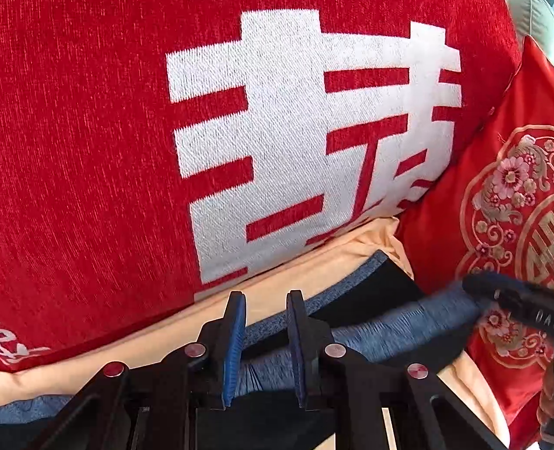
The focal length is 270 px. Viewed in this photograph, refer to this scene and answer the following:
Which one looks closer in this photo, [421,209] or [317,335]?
[317,335]

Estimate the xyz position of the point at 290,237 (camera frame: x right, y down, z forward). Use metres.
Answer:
(0.013, 0.012, 0.263)

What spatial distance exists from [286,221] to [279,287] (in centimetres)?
8.6

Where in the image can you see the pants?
(373, 328)

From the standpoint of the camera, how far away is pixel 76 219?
0.148 metres

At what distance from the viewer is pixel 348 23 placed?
0.539ft

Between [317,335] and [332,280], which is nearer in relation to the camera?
[317,335]

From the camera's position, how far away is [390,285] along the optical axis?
0.319 meters

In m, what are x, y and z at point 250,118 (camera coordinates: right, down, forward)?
(-0.018, -0.074, 0.176)

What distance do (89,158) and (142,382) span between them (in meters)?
0.138

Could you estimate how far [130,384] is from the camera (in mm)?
61

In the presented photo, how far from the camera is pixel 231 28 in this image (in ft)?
0.441

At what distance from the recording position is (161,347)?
10.25 inches

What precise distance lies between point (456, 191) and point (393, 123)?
0.151m

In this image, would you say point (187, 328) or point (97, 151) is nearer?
point (97, 151)

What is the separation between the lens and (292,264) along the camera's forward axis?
0.305m

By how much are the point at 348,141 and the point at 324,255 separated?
5.64 inches

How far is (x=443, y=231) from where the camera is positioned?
0.316 m
